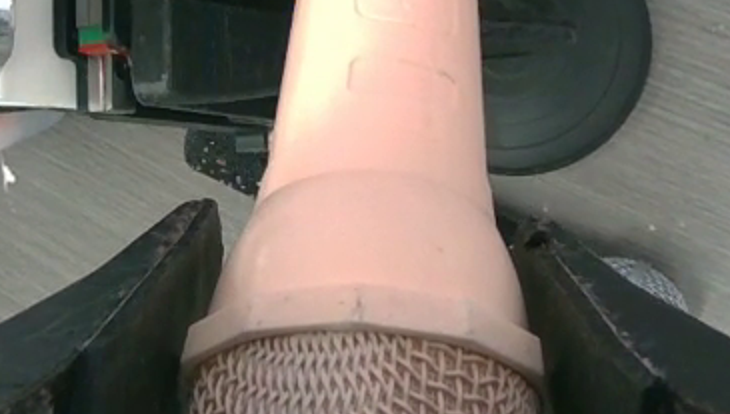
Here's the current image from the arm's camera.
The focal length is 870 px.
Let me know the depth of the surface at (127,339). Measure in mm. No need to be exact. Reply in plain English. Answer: The depth is 97 millimetres.
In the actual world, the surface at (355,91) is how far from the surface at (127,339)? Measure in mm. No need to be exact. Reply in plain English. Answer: Around 55 millimetres.
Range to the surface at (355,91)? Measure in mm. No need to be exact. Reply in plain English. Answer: That's 133 millimetres.
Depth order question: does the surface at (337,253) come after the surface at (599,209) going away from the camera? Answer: nope
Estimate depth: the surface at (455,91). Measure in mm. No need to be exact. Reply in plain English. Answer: Looks like 138 millimetres.
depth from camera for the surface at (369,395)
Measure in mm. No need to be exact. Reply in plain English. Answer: The depth is 96 millimetres.
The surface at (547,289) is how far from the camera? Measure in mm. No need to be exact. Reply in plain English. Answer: That's 120 millimetres.
